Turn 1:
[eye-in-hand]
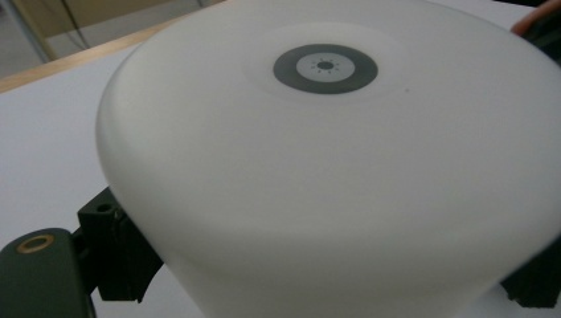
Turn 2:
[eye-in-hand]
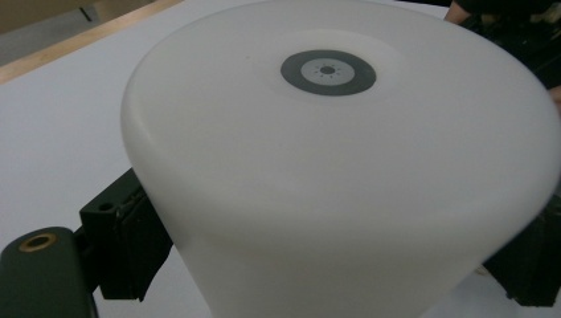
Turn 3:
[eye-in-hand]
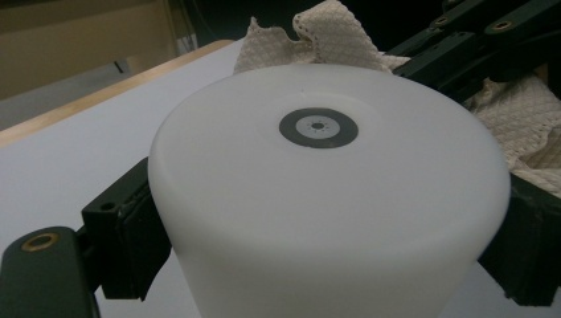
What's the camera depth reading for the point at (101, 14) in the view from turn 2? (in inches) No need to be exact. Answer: 71 inches
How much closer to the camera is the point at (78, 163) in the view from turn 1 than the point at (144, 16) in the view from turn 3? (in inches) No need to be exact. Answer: 51 inches
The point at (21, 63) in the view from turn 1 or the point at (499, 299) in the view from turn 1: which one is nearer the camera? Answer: the point at (499, 299) in the view from turn 1
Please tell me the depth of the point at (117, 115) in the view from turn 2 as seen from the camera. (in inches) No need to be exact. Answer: 10 inches
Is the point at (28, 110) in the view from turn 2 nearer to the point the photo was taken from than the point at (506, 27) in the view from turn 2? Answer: no
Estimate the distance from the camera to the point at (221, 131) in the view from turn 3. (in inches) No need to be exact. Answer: 3 inches
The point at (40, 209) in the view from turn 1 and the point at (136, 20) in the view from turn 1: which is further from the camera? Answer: the point at (136, 20) in the view from turn 1
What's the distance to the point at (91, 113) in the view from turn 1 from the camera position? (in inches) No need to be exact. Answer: 10 inches
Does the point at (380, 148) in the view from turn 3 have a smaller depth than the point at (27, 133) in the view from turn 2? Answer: yes
